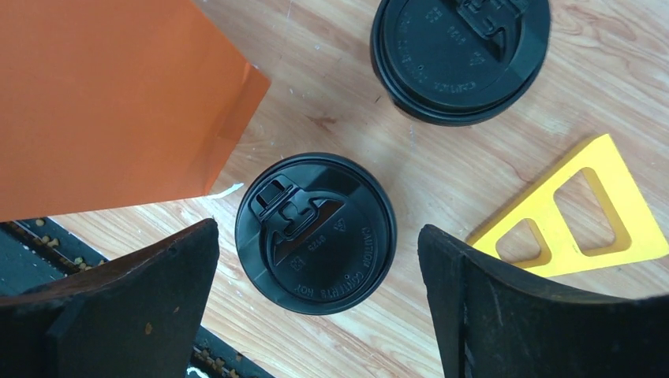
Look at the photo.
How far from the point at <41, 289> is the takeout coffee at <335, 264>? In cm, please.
Around 12.3cm
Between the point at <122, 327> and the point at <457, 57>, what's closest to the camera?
The point at <122, 327>
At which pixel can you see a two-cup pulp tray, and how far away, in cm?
No two-cup pulp tray in view, so I can't say.
